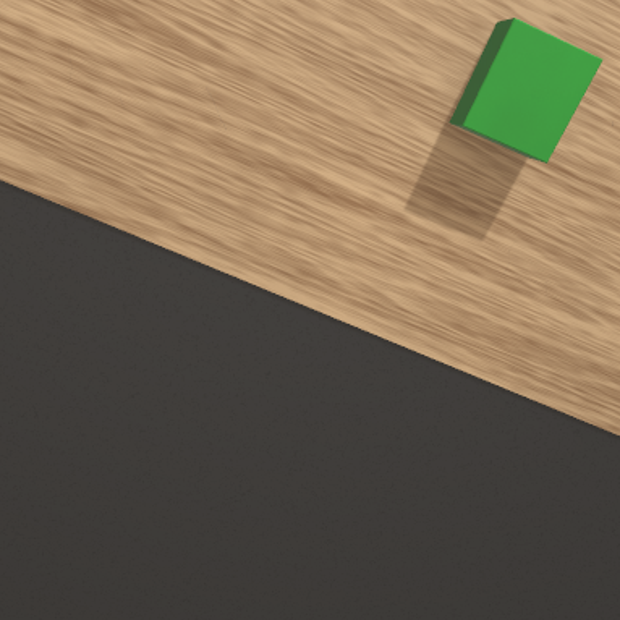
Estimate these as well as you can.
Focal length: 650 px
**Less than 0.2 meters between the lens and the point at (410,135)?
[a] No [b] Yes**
a

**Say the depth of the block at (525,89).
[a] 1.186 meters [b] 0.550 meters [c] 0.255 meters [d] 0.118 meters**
c

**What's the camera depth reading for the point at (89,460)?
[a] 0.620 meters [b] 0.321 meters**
b

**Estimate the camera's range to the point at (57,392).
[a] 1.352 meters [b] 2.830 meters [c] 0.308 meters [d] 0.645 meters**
c

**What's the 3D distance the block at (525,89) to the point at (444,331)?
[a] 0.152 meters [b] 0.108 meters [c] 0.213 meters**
b

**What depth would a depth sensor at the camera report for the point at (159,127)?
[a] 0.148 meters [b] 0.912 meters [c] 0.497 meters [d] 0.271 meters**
d

